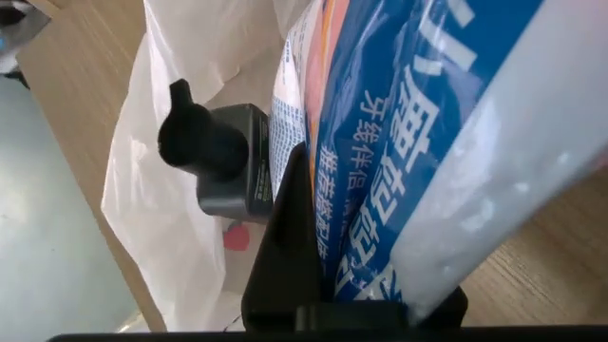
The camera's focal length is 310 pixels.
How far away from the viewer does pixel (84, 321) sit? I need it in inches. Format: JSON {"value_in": 44.5}
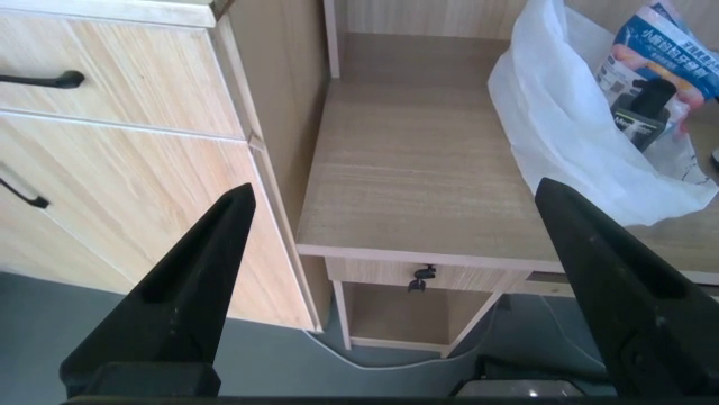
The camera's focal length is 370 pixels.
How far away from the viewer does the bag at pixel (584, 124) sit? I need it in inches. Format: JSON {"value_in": 17.8}
